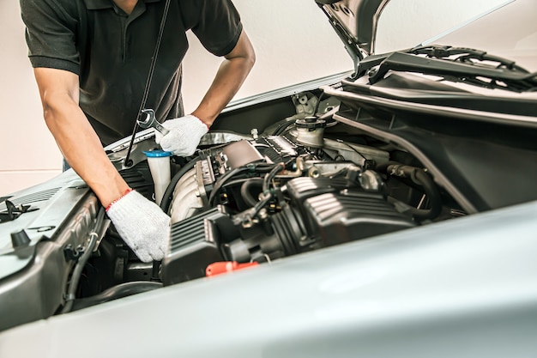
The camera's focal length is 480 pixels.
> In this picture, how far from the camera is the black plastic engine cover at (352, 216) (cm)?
87.6 cm.
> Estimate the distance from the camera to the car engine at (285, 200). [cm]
106.2 cm.
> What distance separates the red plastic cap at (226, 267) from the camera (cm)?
86.0 cm.
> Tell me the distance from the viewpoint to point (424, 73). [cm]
118.6 cm.
